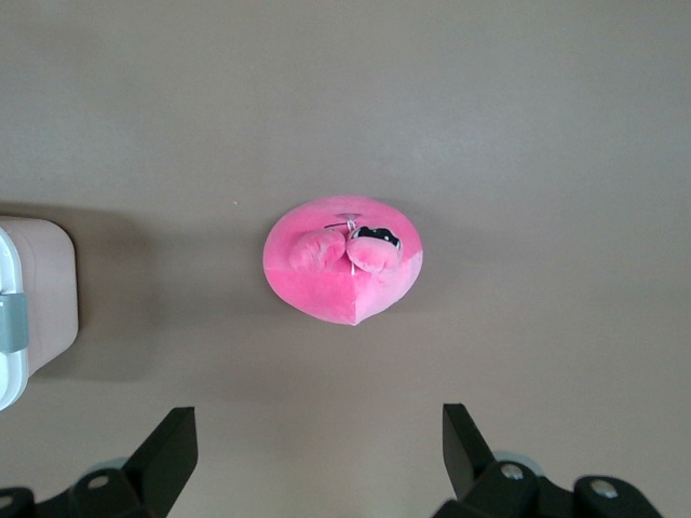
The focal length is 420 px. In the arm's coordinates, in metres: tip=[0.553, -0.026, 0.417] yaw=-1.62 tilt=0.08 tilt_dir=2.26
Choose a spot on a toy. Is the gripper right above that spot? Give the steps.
Toy: at (343, 254)
Going straight down, the gripper lands at: (350, 275)
Gap right in the picture ≈ -0.006 m
Gap up in the picture ≈ 0.023 m
Picture right, in the arm's axes = (cos(yaw), sin(yaw)) = (cos(-1.62), sin(-1.62)) = (-0.049, -0.999)
Picture up, in the arm's axes = (-sin(yaw), cos(yaw)) = (0.999, -0.049)
Move = gap right * picture right + gap up * picture up = -0.006 * (-0.049, -0.999) + 0.023 * (0.999, -0.049) = (0.023, 0.005) m
Goal = tip + move = (0.553, -0.026) + (0.023, 0.005) = (0.576, -0.021) m
Distance to move = sqrt(0.023^2 + 0.005^2) = 0.024 m
Lined up (within 0.02 m)? 0.024 >= 0.02, so no
